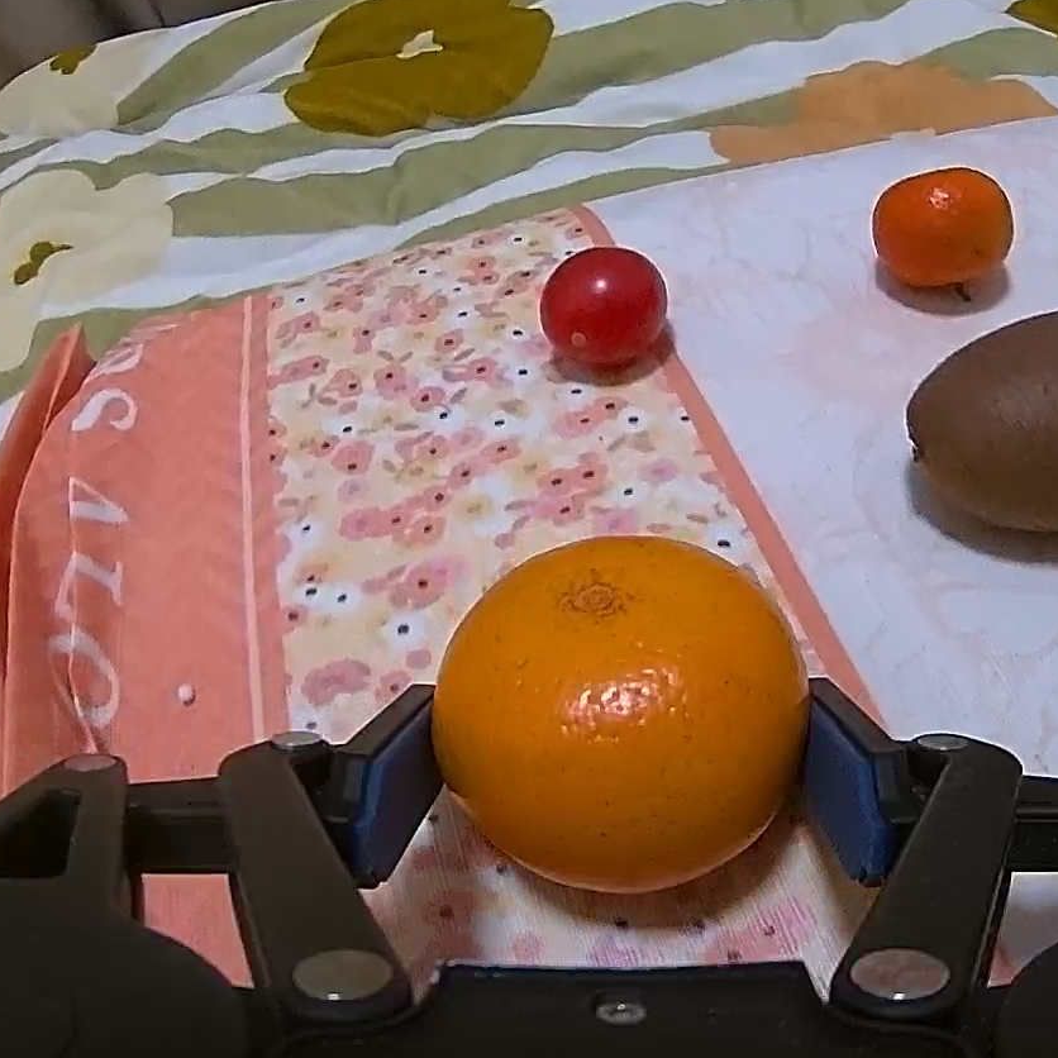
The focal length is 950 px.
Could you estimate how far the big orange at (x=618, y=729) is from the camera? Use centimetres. Close to 11.9cm.
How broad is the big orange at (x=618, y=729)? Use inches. Roughly 2.1in.
